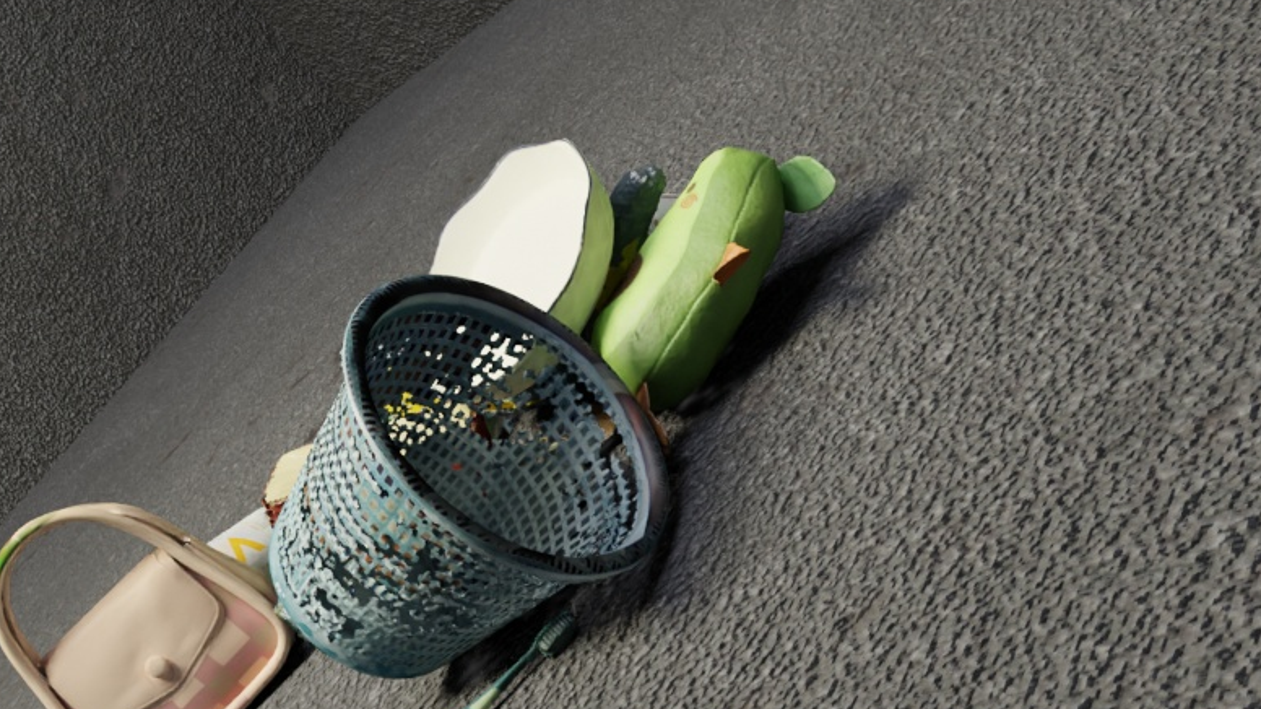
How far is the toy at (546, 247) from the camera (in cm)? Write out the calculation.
Edges: (471, 194), (638, 262)
True size ≈ 14.2 cm
Size in the image = √((638 - 471)² + (262 - 194)²) = 180 px
Focal length ≈ 1490 px
Depth = focal length × true size / size in the image = 1490 × 14.2 / 180 = 117.5 cm
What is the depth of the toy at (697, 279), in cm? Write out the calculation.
Edges: (809, 156), (641, 403)
True size ≈ 20.5 cm
Size in the image = √((809 - 641)² + (403 - 156)²) = 299 px
Depth = focal length × true size / size in the image = 1490 × 20.5 / 299 = 102.2 cm
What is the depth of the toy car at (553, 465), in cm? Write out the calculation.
Edges: (553, 439), (553, 494)
True size ≈ 3.9 cm
Size in the image = 494 - 439 = 55 px
Depth = focal length × true size / size in the image = 1490 × 3.9 / 55 = 105.7 cm
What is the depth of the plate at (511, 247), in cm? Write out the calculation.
Edges: (569, 141), (508, 294)
True size ≈ 12.0 cm
Size in the image = √((569 - 508)² + (294 - 141)²) = 165 px
Depth = focal length × true size / size in the image = 1490 × 12.0 / 165 = 108.4 cm
